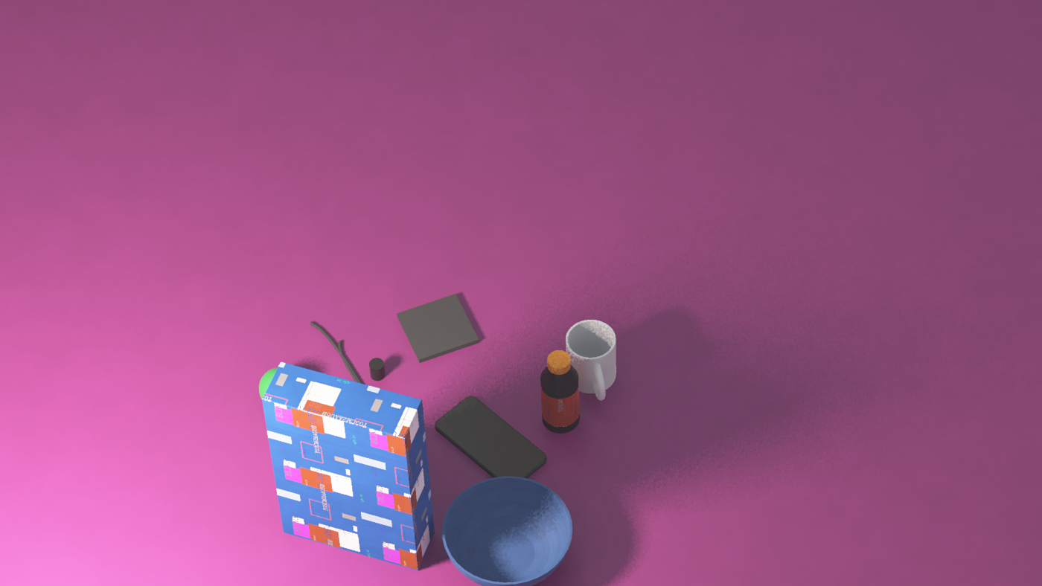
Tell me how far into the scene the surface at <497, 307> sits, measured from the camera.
4.19 metres

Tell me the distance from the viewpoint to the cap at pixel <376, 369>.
4.10 metres

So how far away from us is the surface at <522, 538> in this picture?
3.95 metres

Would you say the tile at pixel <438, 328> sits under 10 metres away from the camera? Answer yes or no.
yes

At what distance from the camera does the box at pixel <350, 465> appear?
3.79 metres

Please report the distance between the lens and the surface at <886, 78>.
4.43 metres

